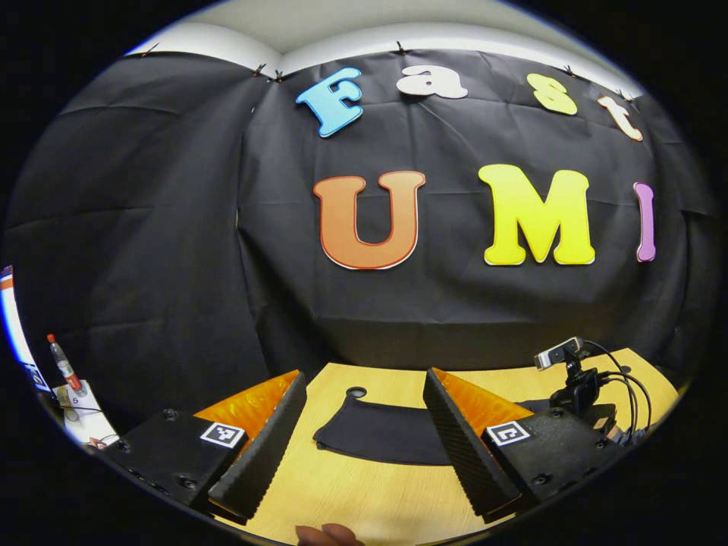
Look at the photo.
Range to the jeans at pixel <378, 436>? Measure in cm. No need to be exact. Approx. 38cm
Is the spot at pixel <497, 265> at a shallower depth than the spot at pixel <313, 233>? Yes
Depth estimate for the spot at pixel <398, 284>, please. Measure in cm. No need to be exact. Approx. 60cm
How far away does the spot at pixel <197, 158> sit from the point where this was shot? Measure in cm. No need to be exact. Approx. 49cm
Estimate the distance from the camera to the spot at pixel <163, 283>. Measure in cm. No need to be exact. Approx. 47cm
